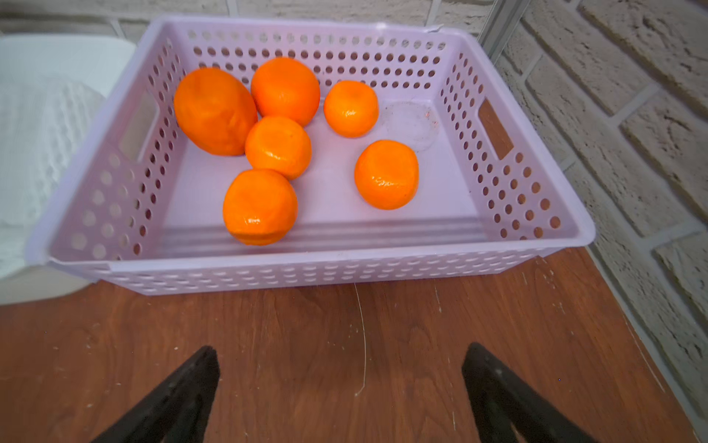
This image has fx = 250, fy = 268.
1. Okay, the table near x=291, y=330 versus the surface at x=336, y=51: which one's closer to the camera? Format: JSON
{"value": "table near x=291, y=330"}
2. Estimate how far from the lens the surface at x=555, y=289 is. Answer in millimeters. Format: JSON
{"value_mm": 234}
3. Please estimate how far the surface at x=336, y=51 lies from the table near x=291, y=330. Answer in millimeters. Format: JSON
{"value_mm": 278}
